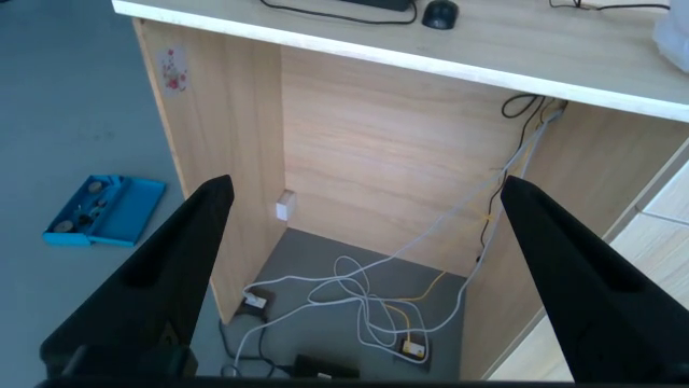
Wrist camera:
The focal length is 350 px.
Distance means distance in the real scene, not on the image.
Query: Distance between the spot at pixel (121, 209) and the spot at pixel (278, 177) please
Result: 68.1 cm
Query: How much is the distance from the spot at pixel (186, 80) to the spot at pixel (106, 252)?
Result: 92.1 cm
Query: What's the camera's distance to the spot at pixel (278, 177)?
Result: 121.4 cm
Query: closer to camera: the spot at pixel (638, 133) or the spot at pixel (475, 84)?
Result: the spot at pixel (638, 133)
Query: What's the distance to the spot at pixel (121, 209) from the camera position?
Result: 138.2 cm
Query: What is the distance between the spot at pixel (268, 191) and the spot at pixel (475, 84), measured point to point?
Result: 69.9 cm
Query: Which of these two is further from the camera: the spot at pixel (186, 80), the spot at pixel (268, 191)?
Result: the spot at pixel (268, 191)
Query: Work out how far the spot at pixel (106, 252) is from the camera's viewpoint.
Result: 127.8 cm
